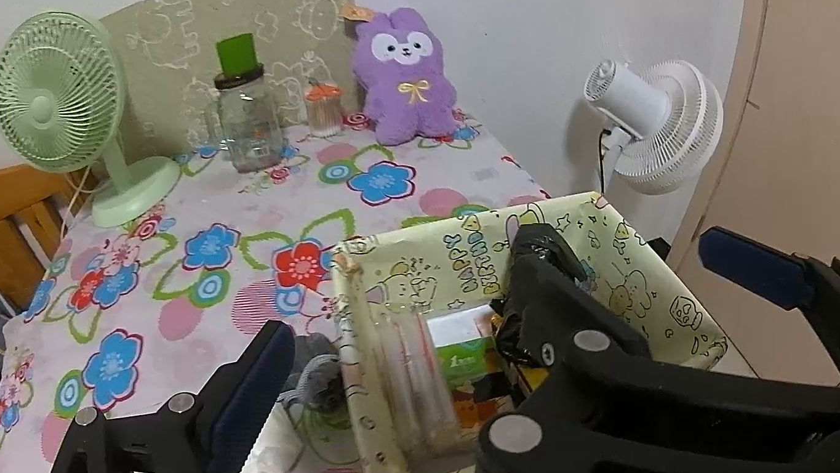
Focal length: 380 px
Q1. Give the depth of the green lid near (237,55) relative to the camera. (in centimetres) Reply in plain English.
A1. The depth of the green lid near (237,55) is 40.3 centimetres.

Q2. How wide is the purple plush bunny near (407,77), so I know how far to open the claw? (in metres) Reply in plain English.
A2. The purple plush bunny near (407,77) is roughly 0.121 metres across.

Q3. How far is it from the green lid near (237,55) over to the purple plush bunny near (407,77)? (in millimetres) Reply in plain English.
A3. In the real scene, the green lid near (237,55) and the purple plush bunny near (407,77) are separated by 235 millimetres, point to point.

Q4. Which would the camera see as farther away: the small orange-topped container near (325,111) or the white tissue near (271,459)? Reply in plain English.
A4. Given the small orange-topped container near (325,111) and the white tissue near (271,459), the farther one from the lens is the small orange-topped container.

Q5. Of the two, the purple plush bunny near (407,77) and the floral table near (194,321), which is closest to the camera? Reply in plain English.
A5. In the depth comparison of the purple plush bunny near (407,77) and the floral table near (194,321), the closer one is the floral table.

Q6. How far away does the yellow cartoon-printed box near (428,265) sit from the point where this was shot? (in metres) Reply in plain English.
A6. In this image, the depth of the yellow cartoon-printed box near (428,265) is roughly 0.246 metres.

